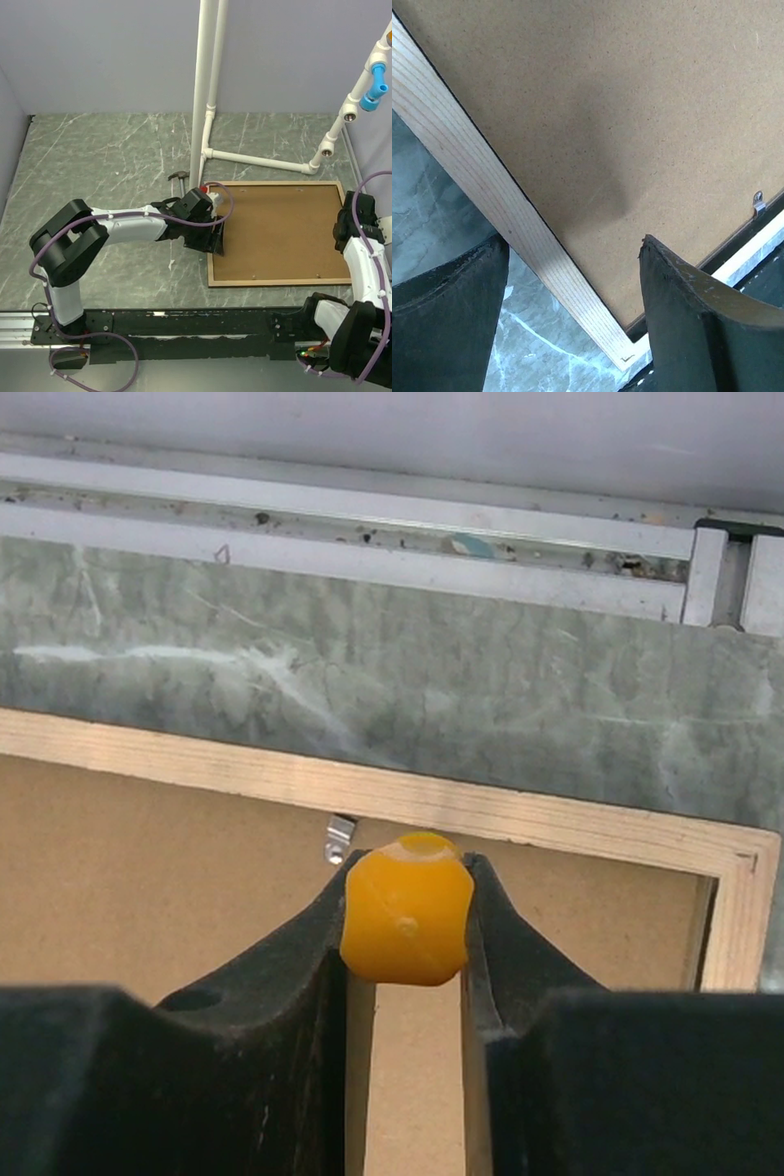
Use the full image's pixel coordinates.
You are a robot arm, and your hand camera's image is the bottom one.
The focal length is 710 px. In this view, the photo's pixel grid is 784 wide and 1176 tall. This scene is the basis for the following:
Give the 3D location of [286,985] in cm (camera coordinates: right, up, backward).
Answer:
(-1.2, -2.3, -8.0)

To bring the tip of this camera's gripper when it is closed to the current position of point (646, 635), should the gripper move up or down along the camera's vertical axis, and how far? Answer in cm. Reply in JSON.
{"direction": "up", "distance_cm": 6.4}

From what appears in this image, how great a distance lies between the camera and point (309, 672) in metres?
0.236

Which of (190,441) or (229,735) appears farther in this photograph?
(190,441)

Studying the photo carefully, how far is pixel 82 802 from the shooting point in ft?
0.805

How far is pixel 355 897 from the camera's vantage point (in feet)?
0.322

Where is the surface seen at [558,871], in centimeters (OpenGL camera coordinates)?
(5.0, -2.6, -21.1)

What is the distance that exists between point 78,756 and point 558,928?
160 mm

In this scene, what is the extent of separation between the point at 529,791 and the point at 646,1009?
6.89 inches

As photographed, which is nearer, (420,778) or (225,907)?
(420,778)

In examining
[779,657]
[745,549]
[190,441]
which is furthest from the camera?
[190,441]

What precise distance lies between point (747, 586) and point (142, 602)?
20.4 centimetres

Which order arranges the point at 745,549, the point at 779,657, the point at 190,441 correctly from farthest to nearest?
the point at 190,441 → the point at 745,549 → the point at 779,657

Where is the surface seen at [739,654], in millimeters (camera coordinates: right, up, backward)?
(106, 40, -207)

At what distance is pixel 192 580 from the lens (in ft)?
0.805

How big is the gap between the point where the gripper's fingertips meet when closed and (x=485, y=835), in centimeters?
5.8

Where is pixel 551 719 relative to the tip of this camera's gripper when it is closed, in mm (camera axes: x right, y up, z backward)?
(44, 38, -70)

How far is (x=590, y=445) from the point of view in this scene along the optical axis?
0.709 ft

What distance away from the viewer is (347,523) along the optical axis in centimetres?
25.5

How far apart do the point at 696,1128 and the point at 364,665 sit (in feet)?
0.694

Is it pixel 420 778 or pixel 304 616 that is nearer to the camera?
pixel 420 778

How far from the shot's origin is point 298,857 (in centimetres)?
23.0

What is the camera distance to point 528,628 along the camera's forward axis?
0.725 feet

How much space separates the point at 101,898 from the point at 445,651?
5.52 inches

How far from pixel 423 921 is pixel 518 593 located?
6.63 inches

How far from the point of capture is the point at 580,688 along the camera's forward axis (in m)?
0.217

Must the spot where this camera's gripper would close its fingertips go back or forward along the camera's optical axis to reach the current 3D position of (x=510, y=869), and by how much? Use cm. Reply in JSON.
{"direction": "forward", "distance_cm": 6.5}
